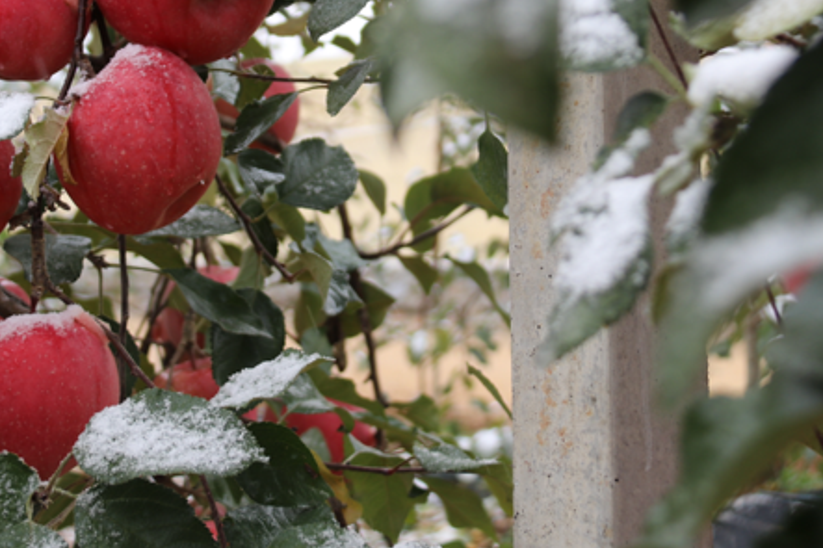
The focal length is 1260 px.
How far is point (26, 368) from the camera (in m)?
0.588
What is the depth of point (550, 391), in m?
0.524
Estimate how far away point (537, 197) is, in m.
0.536
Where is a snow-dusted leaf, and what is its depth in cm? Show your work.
Position in the image: (164, 439)
Edges: (77, 443), (251, 439)
Size in the image = √((251 - 77)² + (443 - 439)²) = 174 px
Physical size ≈ 6.6 cm
Distance = focal length · physical size / size in the image = 1260 · 6.6 / 174 = 47.8 cm
